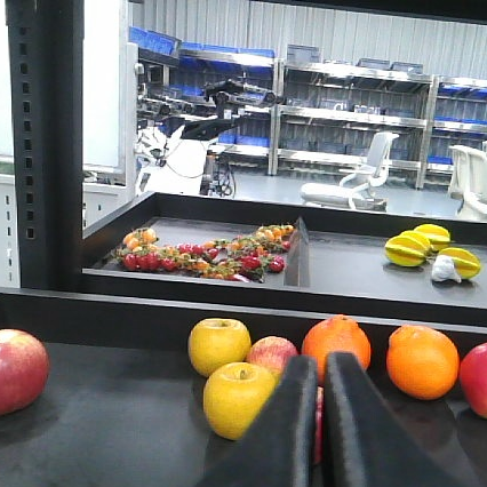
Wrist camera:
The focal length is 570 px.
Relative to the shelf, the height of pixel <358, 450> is 12.5 inches.
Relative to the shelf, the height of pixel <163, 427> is 0.0 inches.
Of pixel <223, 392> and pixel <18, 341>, pixel <223, 392> is lower.
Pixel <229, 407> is 1.7 inches above the shelf.
